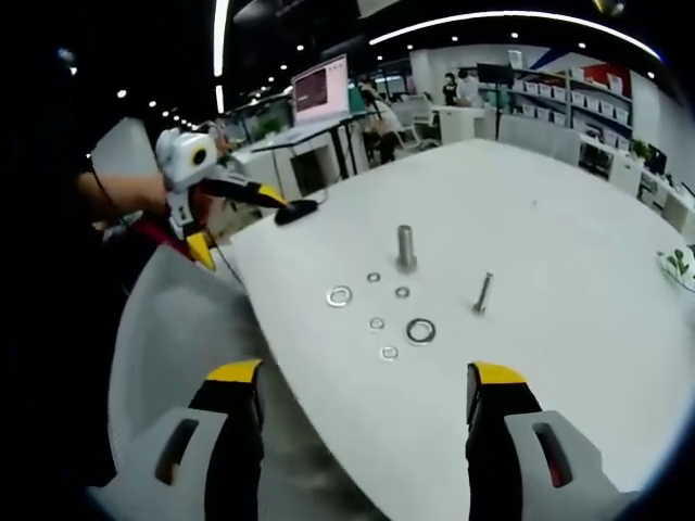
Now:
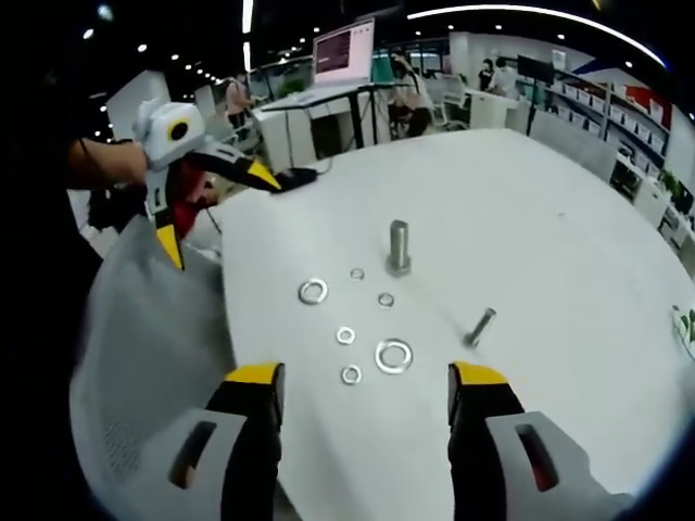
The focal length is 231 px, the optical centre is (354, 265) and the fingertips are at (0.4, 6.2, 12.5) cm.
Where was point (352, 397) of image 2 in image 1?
[392, 371]
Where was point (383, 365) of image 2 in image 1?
[413, 340]
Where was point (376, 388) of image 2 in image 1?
[410, 359]
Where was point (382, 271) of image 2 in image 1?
[394, 271]
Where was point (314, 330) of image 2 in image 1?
[347, 326]
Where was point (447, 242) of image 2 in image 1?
[443, 240]
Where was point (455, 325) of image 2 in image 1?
[464, 300]
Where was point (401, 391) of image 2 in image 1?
[432, 357]
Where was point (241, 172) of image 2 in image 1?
[252, 193]
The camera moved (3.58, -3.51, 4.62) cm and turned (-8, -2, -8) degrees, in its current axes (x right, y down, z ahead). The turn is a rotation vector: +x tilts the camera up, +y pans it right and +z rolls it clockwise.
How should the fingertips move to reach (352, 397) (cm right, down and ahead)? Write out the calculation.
Match in image 1: (392, 371)
Lens distortion: too large to triangulate
Depth by eye ≈ 18.0 cm
Right of the camera ≈ -0.2 cm
Down from the camera ≈ 11.7 cm
From the fingertips = (right, down, depth) - fingertips = (-0.2, 11.7, 18.0) - (0.4, 6.2, 12.5) = (-0.6, 5.5, 5.5) cm
Between the fingers? no
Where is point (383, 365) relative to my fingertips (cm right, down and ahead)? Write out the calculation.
Match in image 1: (413, 340)
Lens distortion: small
Corrected for the turn = (413, 340) rotated by (8, 2, 8) degrees = (411, 314)
Parallax in y = 314 - 365 = -51 px
Pixels from centre = 314 - 265 = 49 px
Depth = (focal length · move down - pixels from centre · move ahead) / parallax = (231 · (-3.51) - 49 · 4.62) / (-51) = (-810.81 - 226.38) / (-51) = -1037.19 / (-51) = 20.3 cm
Right of the camera ≈ 2.7 cm
Down from the camera ≈ 9.5 cm
From the fingertips = (right, down, depth) - fingertips = (2.7, 9.5, 20.3) - (0.4, 6.2, 12.5) = (2.3, 3.3, 7.8) cm
Between the fingers? no
